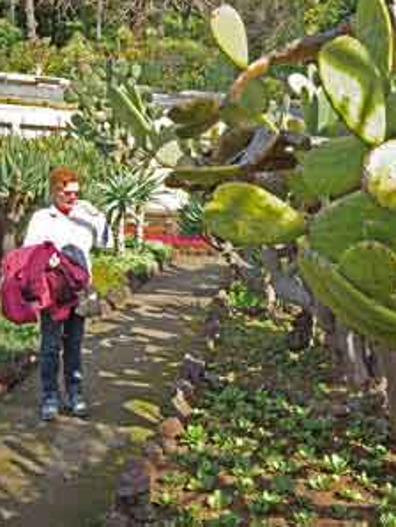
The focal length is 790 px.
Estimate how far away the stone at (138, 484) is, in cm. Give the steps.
Edges: (133, 460), (133, 503)
Real size ≈ 15.4 cm
Apparent size = 503 - 460 = 43 px
Distance from the camera = focal length · real size / apparent size = 790 · 15.4 / 43 = 282.9 cm
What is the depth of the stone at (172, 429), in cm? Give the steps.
Edges: (159, 428), (183, 428)
Real size ≈ 11.7 cm
Apparent size = 183 - 159 = 24 px
Distance from the camera = focal length · real size / apparent size = 790 · 11.7 / 24 = 385.1 cm
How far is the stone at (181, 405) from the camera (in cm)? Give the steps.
Edges: (176, 390), (188, 416)
Real size ≈ 14.9 cm
Apparent size = √((188 - 176)² + (416 - 390)²) = 29 px
Distance from the camera = focal length · real size / apparent size = 790 · 14.9 / 29 = 405.9 cm
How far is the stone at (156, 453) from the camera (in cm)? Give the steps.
Edges: (154, 439), (154, 466)
Real size ≈ 11.9 cm
Apparent size = 466 - 439 = 27 px
Distance from the camera = focal length · real size / apparent size = 790 · 11.9 / 27 = 348.2 cm
